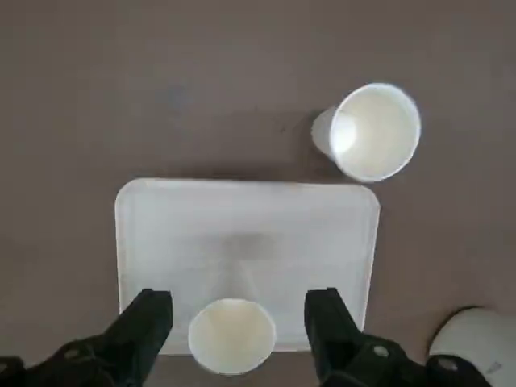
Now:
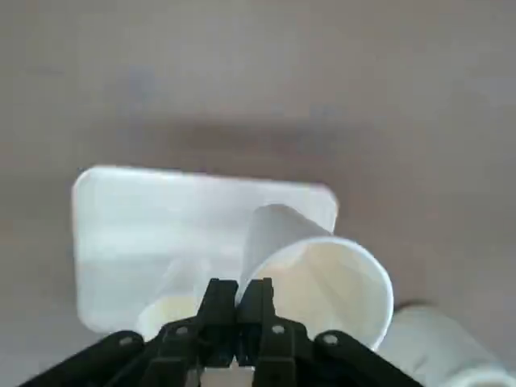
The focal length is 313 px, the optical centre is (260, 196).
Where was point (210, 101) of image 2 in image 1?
[245, 108]
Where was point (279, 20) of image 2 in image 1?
[307, 26]
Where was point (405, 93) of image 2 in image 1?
[436, 86]
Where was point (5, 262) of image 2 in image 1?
[46, 283]
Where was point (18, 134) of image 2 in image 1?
[62, 152]
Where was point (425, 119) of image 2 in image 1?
[459, 111]
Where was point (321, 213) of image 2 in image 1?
[362, 214]
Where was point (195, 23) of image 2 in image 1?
[228, 35]
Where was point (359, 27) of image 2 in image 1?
[385, 27]
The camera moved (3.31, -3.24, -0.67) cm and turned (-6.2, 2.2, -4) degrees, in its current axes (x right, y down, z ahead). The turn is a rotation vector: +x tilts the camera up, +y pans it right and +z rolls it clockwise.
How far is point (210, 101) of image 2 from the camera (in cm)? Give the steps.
Match in image 1: (245, 108)
Lens distortion: small
Without the rotation = (245, 108) rotated by (6.2, -2.2, 4) degrees = (240, 69)
Parallax in y = 69 − 101 = -32 px
Pixels from centre = 69 − 196 = -127 px
Depth = (focal length × move down − pixels from centre × move ahead) / parallax = (313 × (-3.24) − (-127) × (-0.67)) / (-32) = (-1014.12 − 85.09) / (-32) = -1099.21 / (-32) = 34.4 cm
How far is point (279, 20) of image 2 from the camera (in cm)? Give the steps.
Match in image 1: (307, 26)
Lens distortion: small
Without the rotation = (307, 26) rotated by (6.2, -2.2, 4) degrees = (311, -16)
Parallax in y = -16 − 20 = -36 px
Pixels from centre = -16 − 196 = -212 px
Depth = (focal length × move down − pixels from centre × move ahead) / parallax = (313 × (-3.24) − (-212) × (-0.67)) / (-36) = (-1014.12 − 142.04) / (-36) = -1156.16 / (-36) = 32.1 cm
